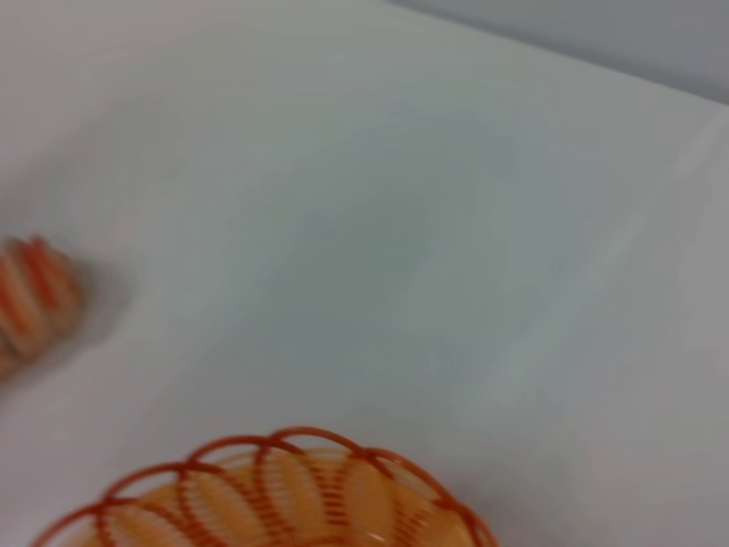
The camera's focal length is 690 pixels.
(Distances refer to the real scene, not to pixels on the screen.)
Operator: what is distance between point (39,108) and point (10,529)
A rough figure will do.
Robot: 32 cm
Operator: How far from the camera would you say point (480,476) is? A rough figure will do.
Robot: 28 cm
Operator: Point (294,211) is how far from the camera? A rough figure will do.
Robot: 39 cm
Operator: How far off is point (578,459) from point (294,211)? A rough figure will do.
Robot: 20 cm
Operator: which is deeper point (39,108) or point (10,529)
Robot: point (39,108)
